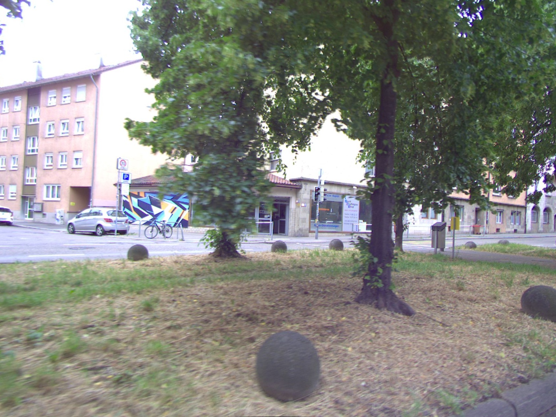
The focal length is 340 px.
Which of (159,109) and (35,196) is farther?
(35,196)

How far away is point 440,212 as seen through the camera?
15.5 feet

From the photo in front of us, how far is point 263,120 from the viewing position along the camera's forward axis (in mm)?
4136

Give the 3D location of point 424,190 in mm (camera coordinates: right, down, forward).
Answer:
(2194, -252, 5131)

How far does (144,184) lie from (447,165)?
79.7ft

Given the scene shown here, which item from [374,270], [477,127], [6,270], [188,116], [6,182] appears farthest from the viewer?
[6,182]

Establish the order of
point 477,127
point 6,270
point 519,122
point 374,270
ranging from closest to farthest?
point 374,270 < point 477,127 < point 6,270 < point 519,122

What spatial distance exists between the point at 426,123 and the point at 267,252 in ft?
17.5

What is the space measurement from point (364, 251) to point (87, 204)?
2912cm

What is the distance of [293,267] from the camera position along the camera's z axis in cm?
684

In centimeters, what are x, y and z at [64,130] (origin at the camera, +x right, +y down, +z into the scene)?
(-1869, -657, 2996)

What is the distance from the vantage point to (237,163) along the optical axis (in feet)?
10.3

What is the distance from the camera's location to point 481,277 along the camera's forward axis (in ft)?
21.3

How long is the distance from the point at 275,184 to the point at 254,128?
0.68 metres

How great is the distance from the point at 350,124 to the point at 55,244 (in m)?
12.2

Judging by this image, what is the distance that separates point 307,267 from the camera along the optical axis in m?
6.86

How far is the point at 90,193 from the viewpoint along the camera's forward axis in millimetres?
28255

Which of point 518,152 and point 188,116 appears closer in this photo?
point 188,116

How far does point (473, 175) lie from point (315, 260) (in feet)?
13.9

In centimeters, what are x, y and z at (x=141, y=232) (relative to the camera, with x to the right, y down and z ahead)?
(-774, 134, 1939)

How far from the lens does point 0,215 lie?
26.6m

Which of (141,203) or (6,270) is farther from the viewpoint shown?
(141,203)

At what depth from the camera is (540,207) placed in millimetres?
41786
